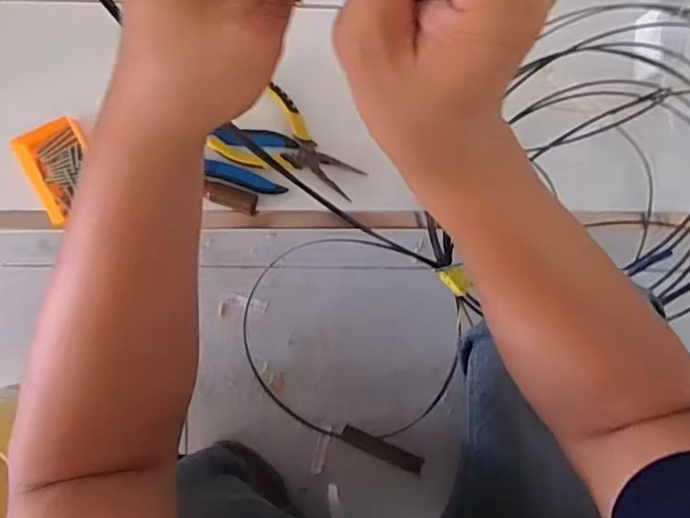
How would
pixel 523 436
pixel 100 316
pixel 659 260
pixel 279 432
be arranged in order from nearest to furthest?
1. pixel 100 316
2. pixel 523 436
3. pixel 659 260
4. pixel 279 432

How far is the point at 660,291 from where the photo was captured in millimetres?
601

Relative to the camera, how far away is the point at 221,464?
0.46m

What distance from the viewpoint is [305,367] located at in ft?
2.54

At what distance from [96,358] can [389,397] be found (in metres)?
0.55

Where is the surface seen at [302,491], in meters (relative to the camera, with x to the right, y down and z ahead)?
(-0.057, 0.315, 0.749)

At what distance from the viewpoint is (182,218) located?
0.28 m

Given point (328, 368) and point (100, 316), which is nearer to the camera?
point (100, 316)

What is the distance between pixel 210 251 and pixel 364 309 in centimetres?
22.9

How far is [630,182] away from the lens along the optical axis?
0.59 meters

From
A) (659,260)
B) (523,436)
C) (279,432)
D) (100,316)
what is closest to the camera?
(100,316)

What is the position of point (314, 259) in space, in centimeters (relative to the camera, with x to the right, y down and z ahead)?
(-4.3, 0.1, 77.3)

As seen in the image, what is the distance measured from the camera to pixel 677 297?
24.77 inches

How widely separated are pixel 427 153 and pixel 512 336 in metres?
0.13

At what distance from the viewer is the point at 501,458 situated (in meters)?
0.45

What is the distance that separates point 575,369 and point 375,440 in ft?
1.68

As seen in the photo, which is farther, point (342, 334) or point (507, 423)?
point (342, 334)

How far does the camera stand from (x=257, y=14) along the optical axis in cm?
20.3

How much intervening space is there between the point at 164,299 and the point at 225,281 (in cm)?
47.5

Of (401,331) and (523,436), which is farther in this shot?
(401,331)

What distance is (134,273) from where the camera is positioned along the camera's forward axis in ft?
0.92

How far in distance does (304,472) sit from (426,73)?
25.99 inches

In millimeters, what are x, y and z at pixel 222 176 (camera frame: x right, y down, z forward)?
(-123, -83, 555)
